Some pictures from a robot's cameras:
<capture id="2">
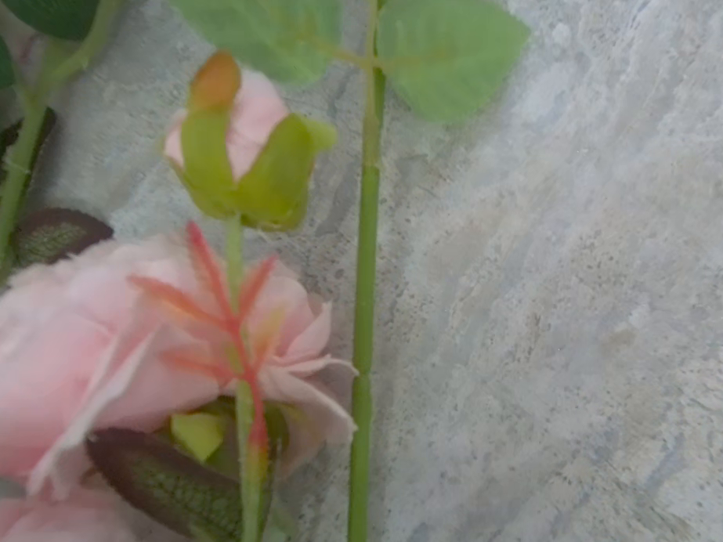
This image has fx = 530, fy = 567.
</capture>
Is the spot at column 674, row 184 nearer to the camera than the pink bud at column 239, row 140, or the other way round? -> pink bud at column 239, row 140
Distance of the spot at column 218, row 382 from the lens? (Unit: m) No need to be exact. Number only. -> 0.11
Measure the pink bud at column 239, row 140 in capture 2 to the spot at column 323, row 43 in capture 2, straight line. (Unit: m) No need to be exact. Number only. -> 0.04
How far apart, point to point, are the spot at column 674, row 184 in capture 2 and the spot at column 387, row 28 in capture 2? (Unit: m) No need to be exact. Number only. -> 0.09
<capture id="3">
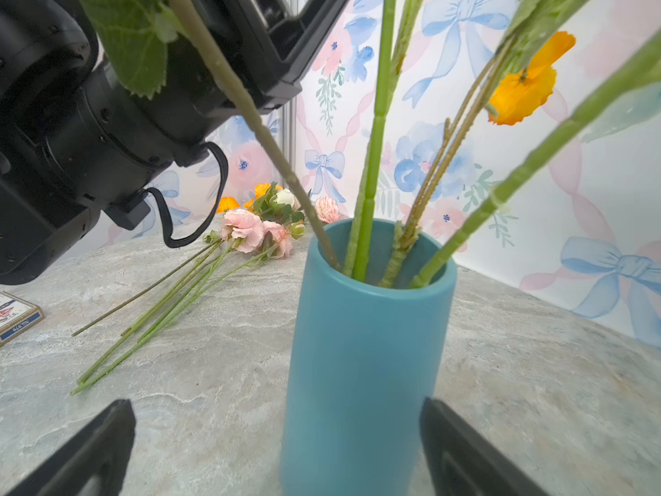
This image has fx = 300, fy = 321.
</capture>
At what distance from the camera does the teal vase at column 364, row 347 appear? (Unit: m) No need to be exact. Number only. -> 0.14
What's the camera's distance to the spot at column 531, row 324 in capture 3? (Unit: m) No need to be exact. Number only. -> 0.47
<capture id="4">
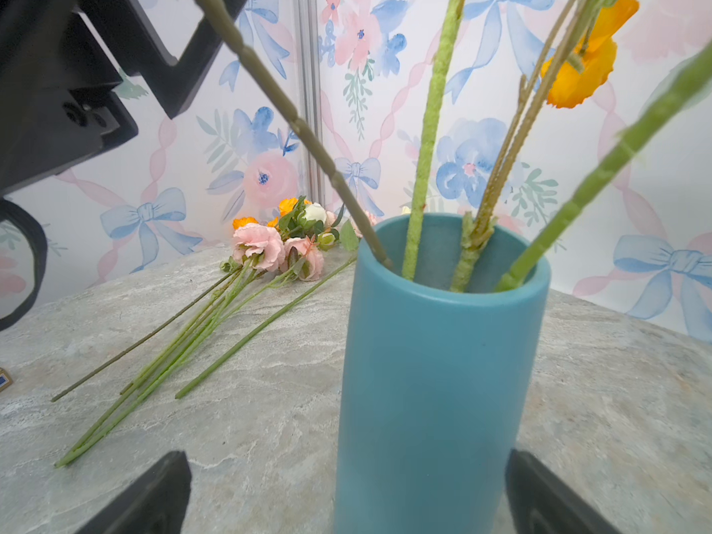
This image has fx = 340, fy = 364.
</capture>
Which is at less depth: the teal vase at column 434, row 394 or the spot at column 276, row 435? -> teal vase at column 434, row 394
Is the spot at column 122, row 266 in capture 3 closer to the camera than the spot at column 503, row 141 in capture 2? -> no
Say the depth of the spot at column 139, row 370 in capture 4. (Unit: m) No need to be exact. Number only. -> 0.37
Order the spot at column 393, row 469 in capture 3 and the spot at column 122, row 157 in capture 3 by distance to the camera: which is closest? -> spot at column 122, row 157 in capture 3
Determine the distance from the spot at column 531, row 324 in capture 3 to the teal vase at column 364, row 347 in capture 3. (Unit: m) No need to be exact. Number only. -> 0.42
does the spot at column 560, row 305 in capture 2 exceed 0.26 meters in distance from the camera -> no
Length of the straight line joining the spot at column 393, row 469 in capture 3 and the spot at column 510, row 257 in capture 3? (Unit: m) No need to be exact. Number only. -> 0.48
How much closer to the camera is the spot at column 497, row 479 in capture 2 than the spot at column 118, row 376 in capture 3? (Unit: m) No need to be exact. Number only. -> 0.19
